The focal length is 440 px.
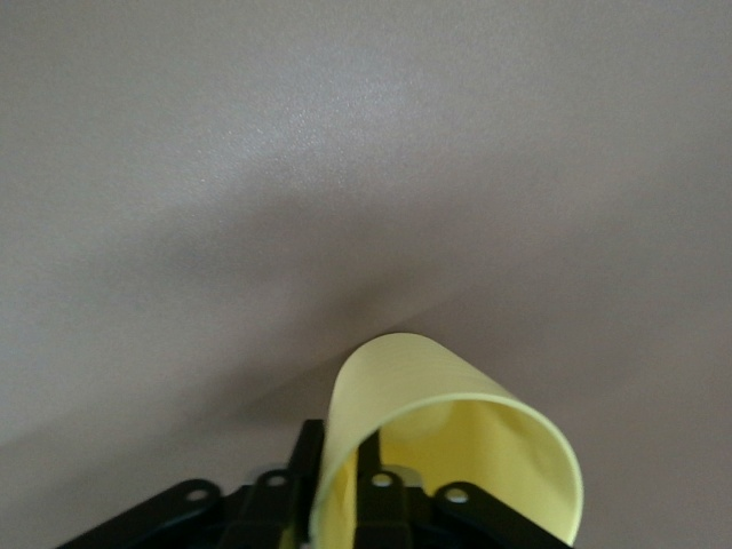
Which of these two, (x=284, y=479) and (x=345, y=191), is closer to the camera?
(x=284, y=479)

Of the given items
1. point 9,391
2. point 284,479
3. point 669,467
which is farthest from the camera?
point 669,467

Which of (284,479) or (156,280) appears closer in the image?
(284,479)

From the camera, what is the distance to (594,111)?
182mm

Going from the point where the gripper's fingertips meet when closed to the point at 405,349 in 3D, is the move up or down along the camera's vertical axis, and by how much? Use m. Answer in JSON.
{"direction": "up", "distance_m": 0.035}

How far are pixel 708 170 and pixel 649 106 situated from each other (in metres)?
0.04

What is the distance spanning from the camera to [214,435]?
19.6cm

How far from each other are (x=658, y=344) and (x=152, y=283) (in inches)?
9.14

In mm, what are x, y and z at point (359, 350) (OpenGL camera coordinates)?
(-4, -31, -193)

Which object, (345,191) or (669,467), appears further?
(669,467)

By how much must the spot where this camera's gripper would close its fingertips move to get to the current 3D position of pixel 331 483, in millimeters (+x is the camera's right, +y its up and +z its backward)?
(0, 8, 47)

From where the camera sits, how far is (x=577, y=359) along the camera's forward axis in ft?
0.69

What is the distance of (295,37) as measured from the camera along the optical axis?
16.6cm

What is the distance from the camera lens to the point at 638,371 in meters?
0.21

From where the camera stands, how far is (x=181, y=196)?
17.3 centimetres

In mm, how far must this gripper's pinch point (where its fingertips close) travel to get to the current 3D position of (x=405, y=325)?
59

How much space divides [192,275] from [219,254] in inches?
0.54

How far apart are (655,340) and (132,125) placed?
9.77 inches

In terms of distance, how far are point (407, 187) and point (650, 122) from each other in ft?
0.35

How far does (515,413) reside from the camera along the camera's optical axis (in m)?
0.16

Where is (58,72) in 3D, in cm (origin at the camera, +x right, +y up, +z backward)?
(-11.3, 7.5, -16.0)

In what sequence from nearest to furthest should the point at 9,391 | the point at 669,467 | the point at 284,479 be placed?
the point at 284,479
the point at 9,391
the point at 669,467

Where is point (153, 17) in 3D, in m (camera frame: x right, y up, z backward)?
(-0.078, 0.095, -0.160)

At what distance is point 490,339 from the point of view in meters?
0.20

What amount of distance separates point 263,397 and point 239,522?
0.10 metres

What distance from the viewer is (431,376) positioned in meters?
0.14

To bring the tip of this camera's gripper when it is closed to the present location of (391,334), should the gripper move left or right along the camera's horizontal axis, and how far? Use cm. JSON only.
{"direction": "right", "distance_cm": 2.0}
